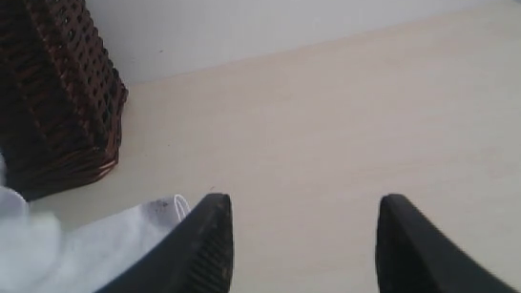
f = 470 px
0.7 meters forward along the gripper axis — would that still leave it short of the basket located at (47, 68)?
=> no
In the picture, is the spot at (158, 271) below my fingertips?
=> yes
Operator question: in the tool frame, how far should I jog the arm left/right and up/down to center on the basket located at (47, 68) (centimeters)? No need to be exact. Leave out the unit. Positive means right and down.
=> -25, 6
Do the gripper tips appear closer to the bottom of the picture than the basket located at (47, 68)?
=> yes
